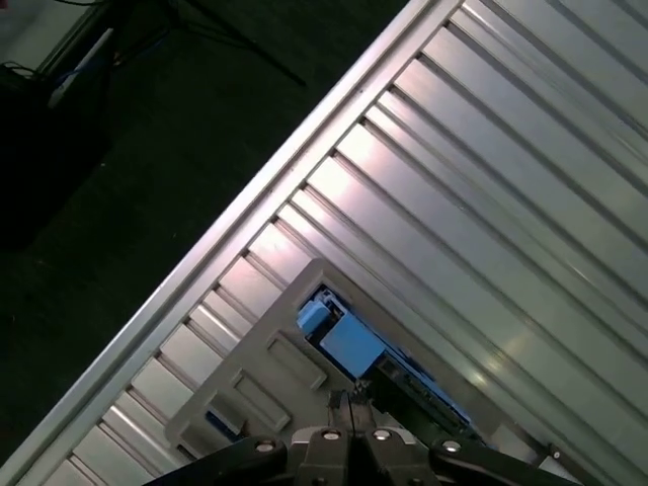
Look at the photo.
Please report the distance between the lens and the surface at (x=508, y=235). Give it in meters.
0.356

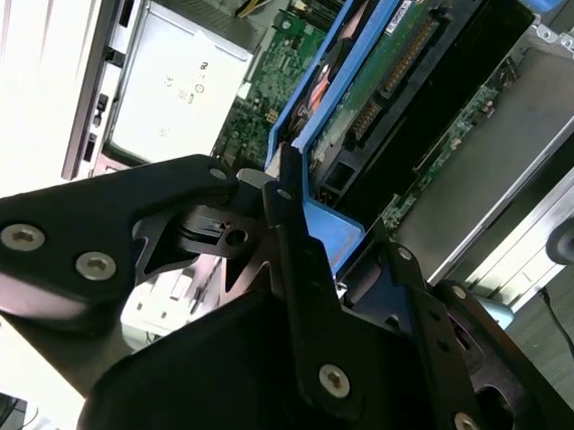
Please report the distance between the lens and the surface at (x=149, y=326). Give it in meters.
0.654

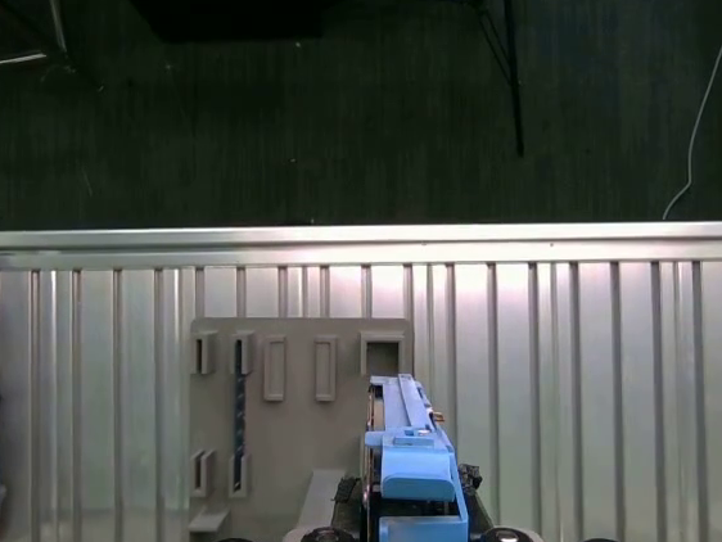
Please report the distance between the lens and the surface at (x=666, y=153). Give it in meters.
1.314

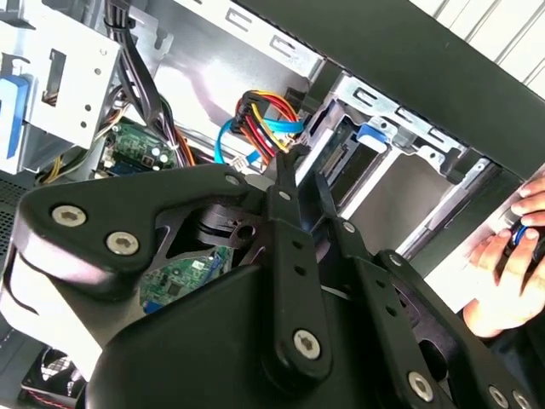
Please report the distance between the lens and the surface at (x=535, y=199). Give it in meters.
0.373

